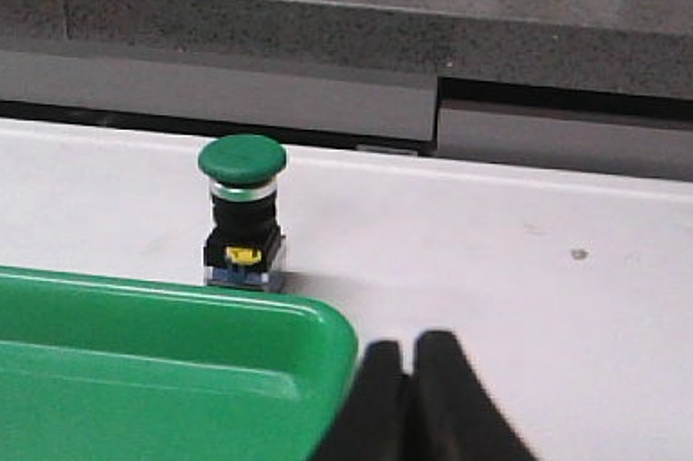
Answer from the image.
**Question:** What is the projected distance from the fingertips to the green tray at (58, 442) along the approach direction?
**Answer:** ~7.0 inches

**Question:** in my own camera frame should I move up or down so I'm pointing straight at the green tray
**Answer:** down

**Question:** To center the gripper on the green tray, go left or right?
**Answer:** left

